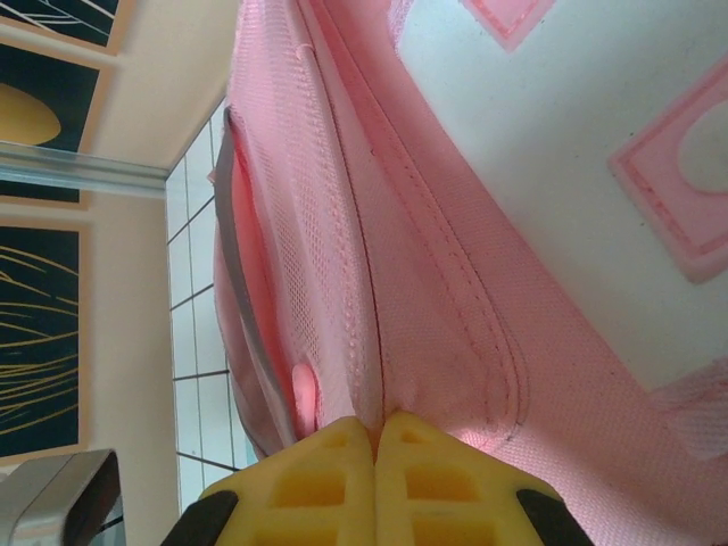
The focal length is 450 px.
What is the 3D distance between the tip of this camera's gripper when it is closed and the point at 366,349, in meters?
0.020

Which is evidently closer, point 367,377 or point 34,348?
point 367,377

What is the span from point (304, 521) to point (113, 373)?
0.706 metres

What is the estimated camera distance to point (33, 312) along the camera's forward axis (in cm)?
61.9

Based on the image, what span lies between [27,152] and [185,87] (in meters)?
0.285

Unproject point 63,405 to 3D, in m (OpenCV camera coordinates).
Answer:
(-0.415, 0.176, 0.614)

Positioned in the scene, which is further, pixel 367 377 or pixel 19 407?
pixel 19 407

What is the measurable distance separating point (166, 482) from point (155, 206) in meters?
0.429

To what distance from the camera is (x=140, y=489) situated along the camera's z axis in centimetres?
64.4

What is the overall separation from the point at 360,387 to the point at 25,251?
2.339 ft

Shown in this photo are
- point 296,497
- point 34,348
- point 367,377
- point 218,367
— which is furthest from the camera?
point 34,348

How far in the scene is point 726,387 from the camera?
10.6cm

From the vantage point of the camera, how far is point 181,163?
628mm

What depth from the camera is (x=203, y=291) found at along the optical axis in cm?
54.7

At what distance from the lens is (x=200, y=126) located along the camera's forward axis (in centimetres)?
57.8

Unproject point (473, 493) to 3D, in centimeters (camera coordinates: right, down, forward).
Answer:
(1.6, 3.2, 6.6)

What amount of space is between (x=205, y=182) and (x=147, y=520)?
489 millimetres

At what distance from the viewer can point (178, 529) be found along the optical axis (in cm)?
5.6

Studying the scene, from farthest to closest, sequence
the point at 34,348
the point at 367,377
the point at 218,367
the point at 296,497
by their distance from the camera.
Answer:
the point at 34,348 > the point at 218,367 > the point at 367,377 > the point at 296,497

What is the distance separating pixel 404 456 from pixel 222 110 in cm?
50.7

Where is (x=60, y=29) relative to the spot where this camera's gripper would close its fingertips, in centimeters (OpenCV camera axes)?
(-29.5, -27.5, 33.8)

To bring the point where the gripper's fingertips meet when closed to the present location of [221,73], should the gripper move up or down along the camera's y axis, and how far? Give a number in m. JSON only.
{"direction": "up", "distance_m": 0.268}

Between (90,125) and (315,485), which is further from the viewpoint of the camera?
(90,125)

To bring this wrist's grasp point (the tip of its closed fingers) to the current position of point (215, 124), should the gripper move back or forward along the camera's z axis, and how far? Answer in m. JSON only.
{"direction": "forward", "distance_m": 0.427}

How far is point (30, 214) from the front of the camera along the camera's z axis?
0.640 meters

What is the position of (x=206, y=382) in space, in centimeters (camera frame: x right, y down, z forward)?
(-18.8, 12.5, 53.5)

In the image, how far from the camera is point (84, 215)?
68.0 centimetres
